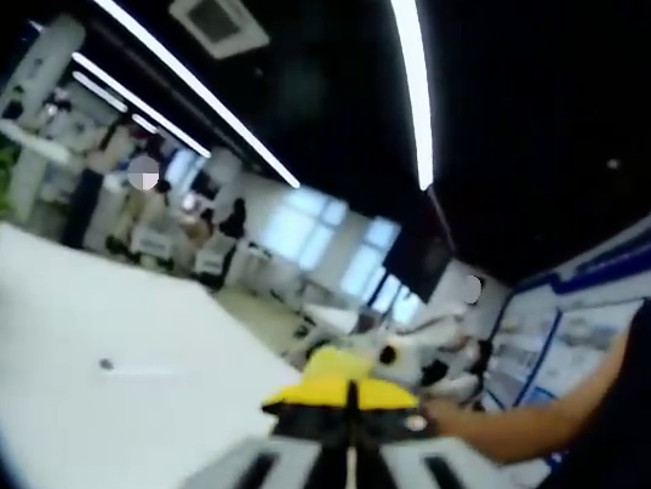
Prompt: What's the range from the camera to point x=153, y=285?
Response: 86 centimeters

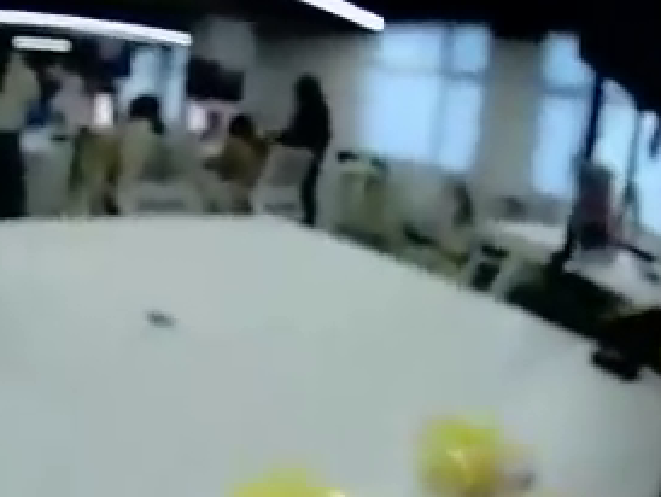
Prompt: What's the range from the camera to point x=423, y=165?
Response: 508 centimeters

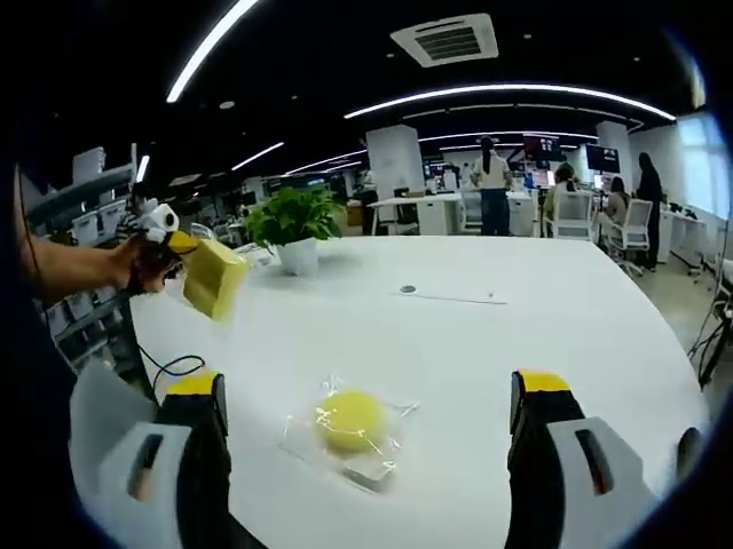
Prompt: What's the range from the camera to point x=391, y=145?
Response: 495 centimeters

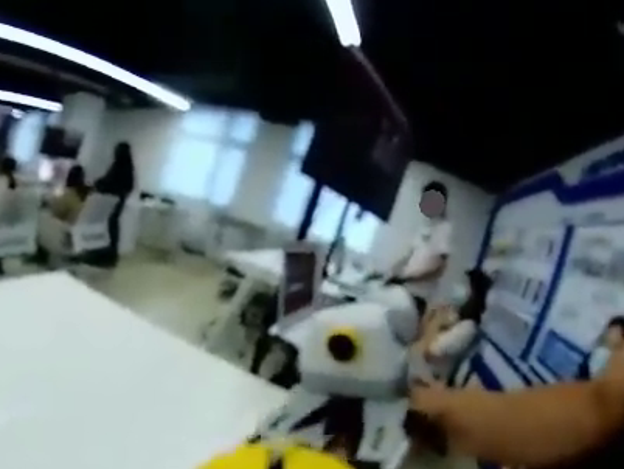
Prompt: What's the range from the camera to point x=208, y=312?
Response: 282 centimeters

